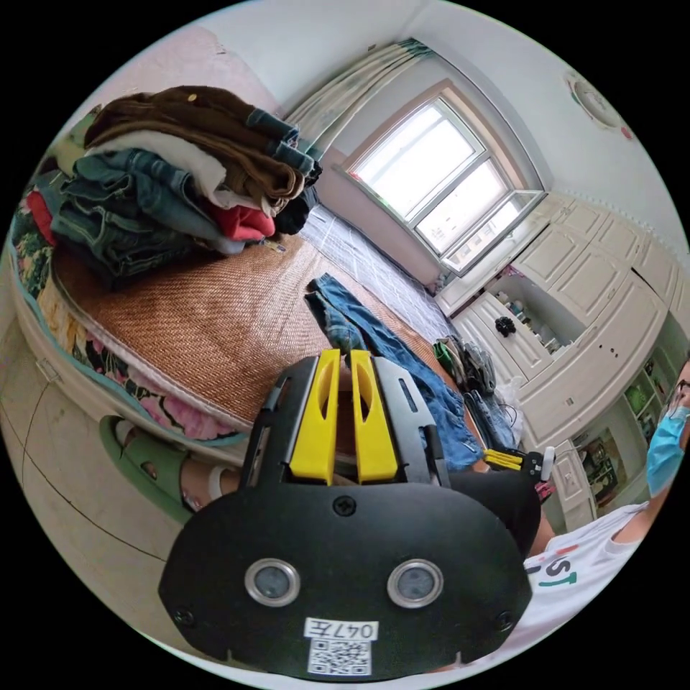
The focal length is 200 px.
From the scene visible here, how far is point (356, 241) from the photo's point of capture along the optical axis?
3227mm

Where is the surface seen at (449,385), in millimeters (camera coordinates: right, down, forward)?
(935, 312, 1688)

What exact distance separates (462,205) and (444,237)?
1.06 meters

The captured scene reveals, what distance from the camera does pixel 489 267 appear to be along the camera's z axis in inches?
145.29

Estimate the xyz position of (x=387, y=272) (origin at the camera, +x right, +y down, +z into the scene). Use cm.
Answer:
(68.6, -132.9, 325.2)

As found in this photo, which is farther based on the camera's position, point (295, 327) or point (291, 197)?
point (295, 327)

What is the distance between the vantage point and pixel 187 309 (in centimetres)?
44.7

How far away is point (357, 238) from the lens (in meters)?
3.48

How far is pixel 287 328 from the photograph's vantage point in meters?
0.71

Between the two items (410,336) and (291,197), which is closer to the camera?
(291,197)

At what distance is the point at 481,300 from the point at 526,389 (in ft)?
7.35

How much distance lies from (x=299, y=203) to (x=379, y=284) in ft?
5.02

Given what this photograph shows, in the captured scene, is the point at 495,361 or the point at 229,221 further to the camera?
the point at 495,361

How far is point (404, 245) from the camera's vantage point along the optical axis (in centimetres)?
453.9

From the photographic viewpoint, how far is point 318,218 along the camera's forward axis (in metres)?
2.46

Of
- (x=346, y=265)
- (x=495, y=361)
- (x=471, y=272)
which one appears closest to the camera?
(x=346, y=265)

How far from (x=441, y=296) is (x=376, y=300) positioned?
3.81 metres

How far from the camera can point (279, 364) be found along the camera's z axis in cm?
59.4

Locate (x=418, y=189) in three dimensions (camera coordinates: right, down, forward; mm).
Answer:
(1818, -4075, 3957)

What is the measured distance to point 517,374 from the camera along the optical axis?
2.66 metres

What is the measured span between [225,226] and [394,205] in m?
5.27

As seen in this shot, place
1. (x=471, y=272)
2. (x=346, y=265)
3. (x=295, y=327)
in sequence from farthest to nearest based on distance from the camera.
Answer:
(x=471, y=272) > (x=346, y=265) > (x=295, y=327)

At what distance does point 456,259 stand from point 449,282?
2.398 feet
